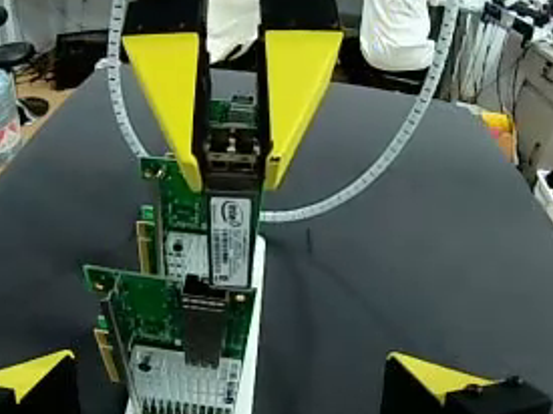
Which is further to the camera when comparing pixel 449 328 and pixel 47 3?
pixel 47 3

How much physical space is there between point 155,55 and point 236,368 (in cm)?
13.6

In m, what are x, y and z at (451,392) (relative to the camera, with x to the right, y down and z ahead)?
(0.038, 0.039, 0.078)

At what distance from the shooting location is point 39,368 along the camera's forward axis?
0.269 feet

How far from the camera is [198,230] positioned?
0.753 feet

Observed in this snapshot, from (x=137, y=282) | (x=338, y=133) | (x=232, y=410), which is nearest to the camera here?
(x=137, y=282)

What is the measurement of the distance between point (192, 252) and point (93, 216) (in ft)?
0.640

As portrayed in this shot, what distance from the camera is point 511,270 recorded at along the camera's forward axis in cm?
40.1

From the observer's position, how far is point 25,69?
96.45 inches

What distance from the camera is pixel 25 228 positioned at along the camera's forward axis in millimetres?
352

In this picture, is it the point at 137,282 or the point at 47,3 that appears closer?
the point at 137,282

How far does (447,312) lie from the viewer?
34.8 centimetres

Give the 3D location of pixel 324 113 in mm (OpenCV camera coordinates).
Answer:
(73, -139, 620)

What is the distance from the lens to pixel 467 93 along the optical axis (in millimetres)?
2458

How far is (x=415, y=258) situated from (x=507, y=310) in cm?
10.9

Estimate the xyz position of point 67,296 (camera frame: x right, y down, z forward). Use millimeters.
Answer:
(-166, 73, 304)

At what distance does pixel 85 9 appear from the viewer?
259.8cm

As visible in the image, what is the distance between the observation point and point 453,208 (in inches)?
18.67

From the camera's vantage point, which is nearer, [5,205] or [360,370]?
[360,370]

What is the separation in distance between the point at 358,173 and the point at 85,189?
313 millimetres

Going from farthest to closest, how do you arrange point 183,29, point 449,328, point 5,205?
point 5,205 > point 449,328 > point 183,29

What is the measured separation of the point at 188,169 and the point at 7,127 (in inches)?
73.18

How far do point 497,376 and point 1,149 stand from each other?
1.902 meters
